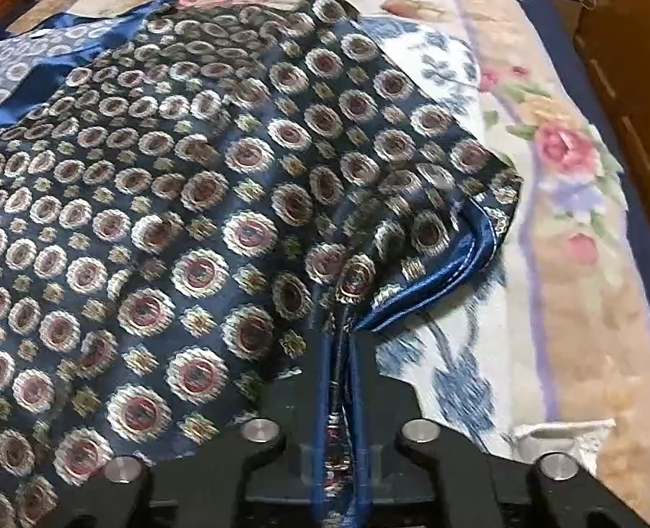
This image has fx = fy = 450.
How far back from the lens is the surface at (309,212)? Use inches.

6.8 in

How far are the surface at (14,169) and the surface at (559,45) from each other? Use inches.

39.2 in

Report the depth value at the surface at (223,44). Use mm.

239 mm

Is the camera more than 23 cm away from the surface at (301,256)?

nope

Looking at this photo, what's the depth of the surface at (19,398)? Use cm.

12.2 cm

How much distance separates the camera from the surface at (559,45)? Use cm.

79.9 cm

